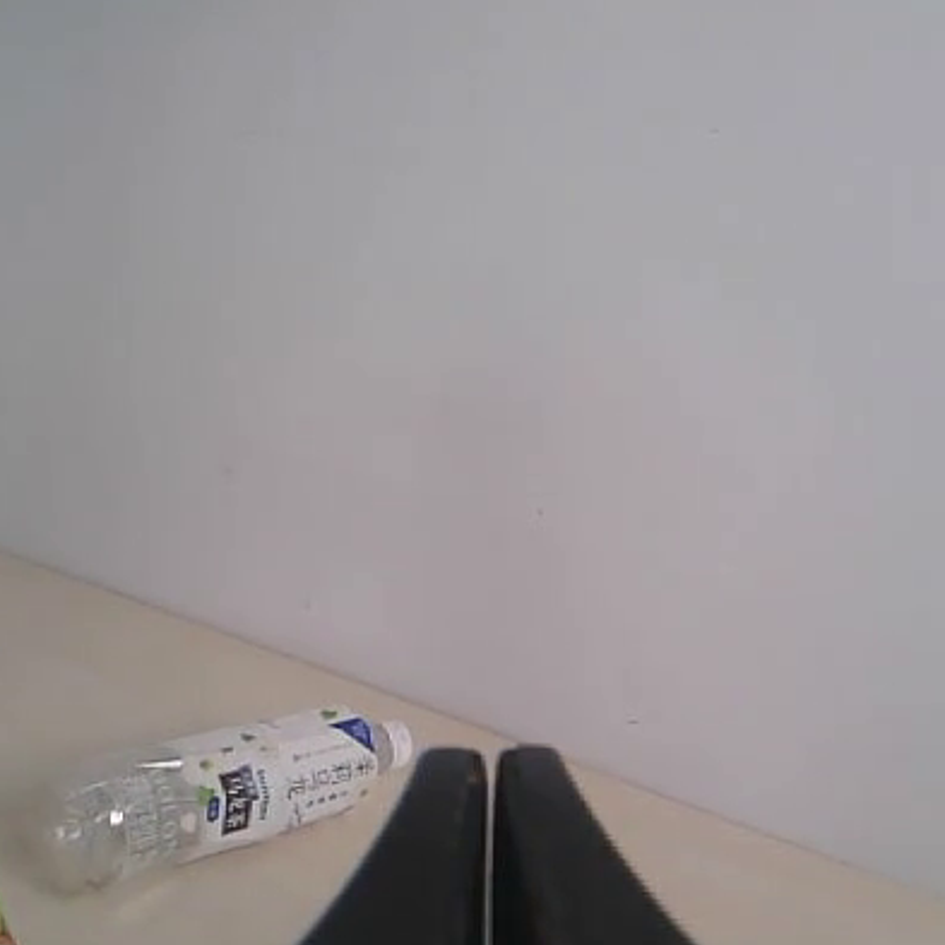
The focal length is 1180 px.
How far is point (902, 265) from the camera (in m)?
0.646
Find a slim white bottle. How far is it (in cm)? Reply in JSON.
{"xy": [191, 797], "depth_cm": 59.7}
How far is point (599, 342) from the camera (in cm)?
72.3
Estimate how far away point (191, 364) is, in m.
0.840
